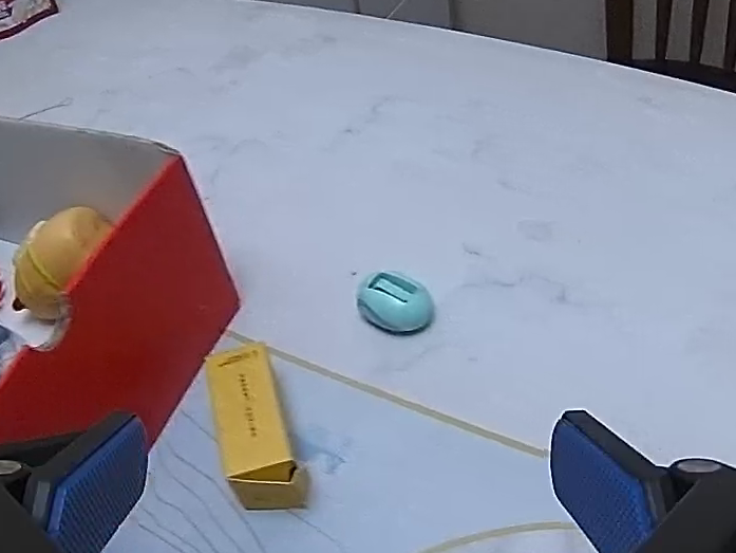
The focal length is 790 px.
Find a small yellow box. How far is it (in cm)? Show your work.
Location: (255, 447)
Edge pixels: (217, 443), (283, 421)
Apparent size = √((283 - 217)² + (443 - 421)²) = 70 px
Real size ≈ 3.2 cm
Depth = focal length × real size / apparent size = 790 × 3.2 / 70 = 36.1 cm
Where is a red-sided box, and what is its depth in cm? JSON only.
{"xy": [155, 295], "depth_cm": 36.6}
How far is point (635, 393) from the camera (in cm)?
35.7
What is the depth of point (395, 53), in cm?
59.7
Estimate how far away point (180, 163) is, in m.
0.364
